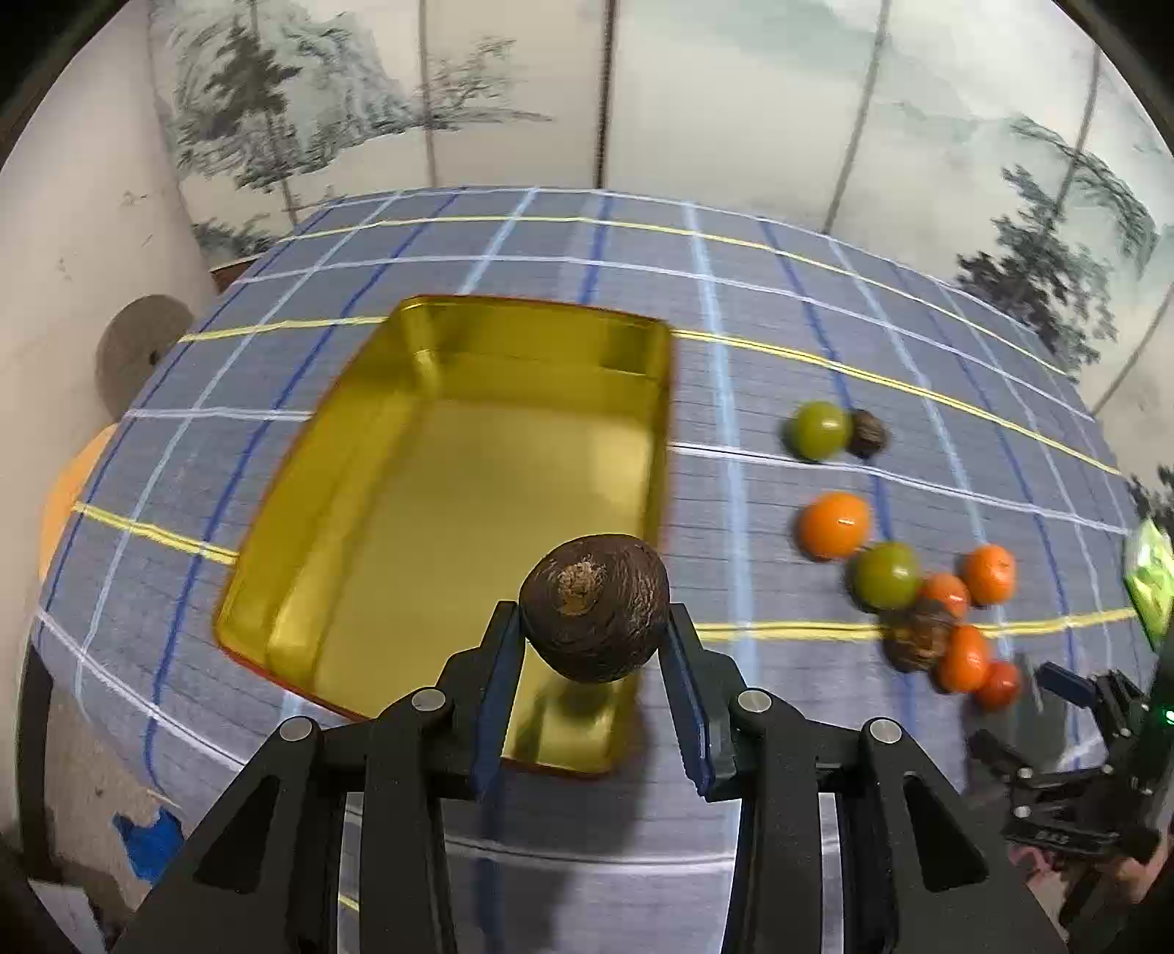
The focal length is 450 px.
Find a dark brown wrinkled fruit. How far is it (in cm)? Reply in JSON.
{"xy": [593, 601], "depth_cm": 10.6}
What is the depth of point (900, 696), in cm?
17.7
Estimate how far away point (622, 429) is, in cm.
26.2
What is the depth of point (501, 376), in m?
0.281
